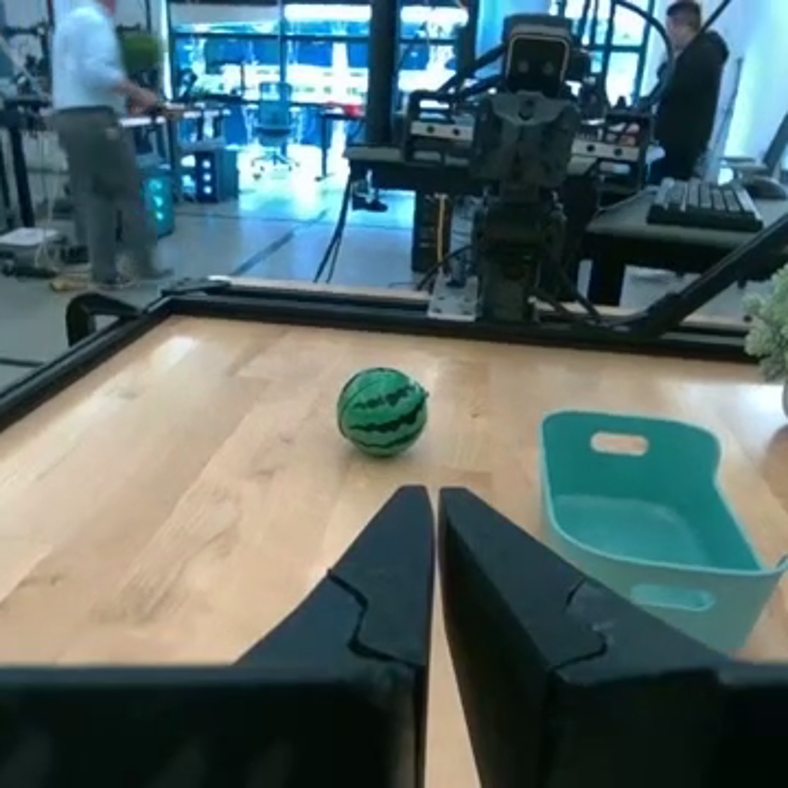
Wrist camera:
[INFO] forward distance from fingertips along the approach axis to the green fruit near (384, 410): 336 millimetres
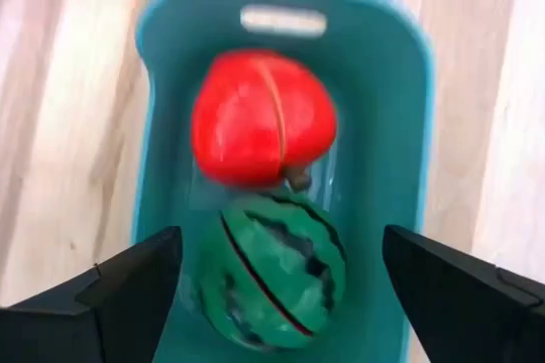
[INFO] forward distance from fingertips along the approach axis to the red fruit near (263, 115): 19 millimetres
